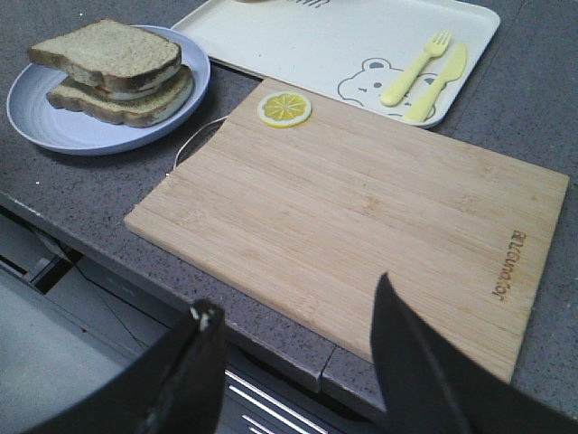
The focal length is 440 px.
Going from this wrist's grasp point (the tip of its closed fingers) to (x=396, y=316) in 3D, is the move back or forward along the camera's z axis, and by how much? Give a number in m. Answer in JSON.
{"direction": "back", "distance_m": 0.019}

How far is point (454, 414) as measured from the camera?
0.064 metres

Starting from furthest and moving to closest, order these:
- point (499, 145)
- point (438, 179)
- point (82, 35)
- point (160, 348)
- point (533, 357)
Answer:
point (82, 35) → point (499, 145) → point (438, 179) → point (533, 357) → point (160, 348)

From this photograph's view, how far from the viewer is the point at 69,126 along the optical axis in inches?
19.64

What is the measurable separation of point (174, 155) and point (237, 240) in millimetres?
145

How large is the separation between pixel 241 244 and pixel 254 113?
0.552 ft

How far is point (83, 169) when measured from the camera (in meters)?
0.462

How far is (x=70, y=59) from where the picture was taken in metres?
0.470

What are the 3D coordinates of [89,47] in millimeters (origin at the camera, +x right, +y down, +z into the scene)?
(-214, -173, 490)

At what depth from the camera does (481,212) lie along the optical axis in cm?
38.2

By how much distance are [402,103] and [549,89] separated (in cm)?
16.9

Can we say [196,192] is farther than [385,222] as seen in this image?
Yes

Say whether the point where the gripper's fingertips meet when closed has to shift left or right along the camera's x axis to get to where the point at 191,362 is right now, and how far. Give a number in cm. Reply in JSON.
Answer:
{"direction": "left", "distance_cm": 2.0}

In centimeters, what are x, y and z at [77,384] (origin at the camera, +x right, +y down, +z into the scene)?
(-52.0, 44.2, 111.6)

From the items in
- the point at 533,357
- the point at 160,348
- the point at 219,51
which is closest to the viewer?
the point at 160,348

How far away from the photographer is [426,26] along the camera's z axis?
1.939ft

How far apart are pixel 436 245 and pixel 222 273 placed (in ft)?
0.577

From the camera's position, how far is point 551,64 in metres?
0.537

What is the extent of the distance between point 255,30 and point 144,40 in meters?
0.162

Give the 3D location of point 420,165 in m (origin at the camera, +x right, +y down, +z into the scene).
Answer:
(0.126, -0.038, 0.420)

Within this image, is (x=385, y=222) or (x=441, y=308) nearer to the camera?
(x=441, y=308)

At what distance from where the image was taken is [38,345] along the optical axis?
118.5cm

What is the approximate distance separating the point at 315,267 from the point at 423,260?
0.281ft

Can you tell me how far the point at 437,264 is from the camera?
35.3cm

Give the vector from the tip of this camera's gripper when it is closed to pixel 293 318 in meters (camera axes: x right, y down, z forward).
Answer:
(0.003, 0.054, 0.225)

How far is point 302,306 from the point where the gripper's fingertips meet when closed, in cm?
22.6
